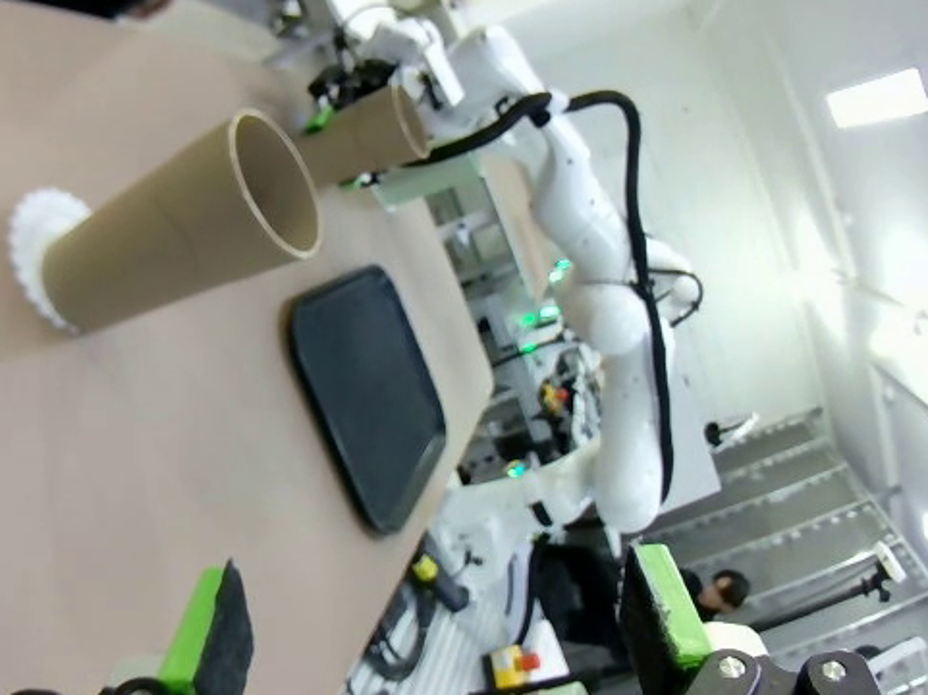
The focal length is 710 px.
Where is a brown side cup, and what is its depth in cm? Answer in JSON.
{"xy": [226, 211], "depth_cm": 33.7}
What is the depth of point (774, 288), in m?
4.944
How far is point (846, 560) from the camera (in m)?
3.458
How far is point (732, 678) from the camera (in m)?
0.085
